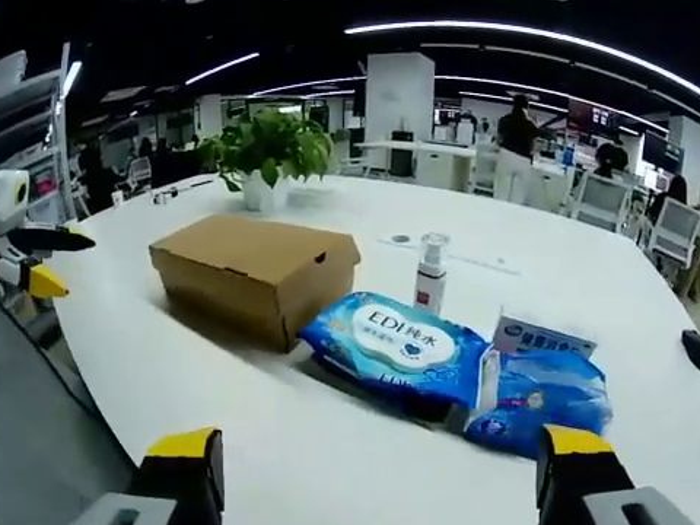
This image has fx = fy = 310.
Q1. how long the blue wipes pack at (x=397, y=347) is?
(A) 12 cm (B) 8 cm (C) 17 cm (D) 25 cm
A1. C

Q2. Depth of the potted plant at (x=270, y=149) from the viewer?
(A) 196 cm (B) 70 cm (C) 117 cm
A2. B

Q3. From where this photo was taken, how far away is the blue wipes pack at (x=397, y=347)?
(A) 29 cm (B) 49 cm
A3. A

